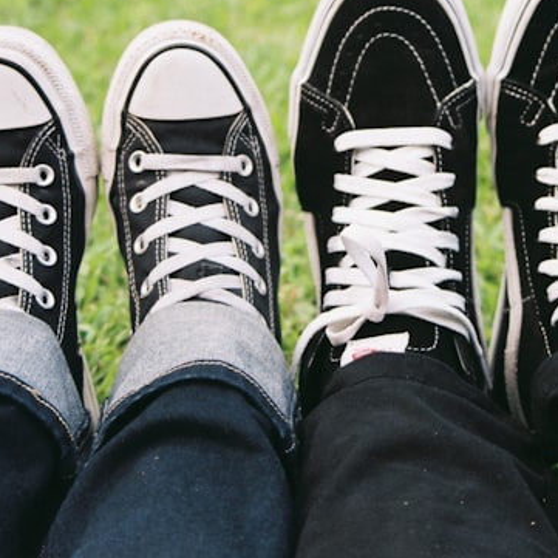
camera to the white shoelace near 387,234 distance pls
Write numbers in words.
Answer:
eighty centimetres
